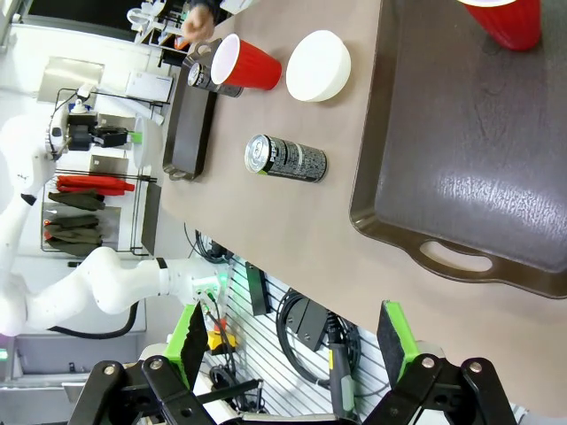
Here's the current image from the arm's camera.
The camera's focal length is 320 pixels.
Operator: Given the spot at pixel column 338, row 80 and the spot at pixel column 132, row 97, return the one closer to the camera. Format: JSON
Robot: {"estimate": "spot at pixel column 338, row 80"}
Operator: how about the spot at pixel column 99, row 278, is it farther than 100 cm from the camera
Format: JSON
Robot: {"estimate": false}
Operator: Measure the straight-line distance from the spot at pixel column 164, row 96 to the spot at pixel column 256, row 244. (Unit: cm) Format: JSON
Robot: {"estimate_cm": 352.4}
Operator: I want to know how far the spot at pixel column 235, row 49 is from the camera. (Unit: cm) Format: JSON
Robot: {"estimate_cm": 48.8}
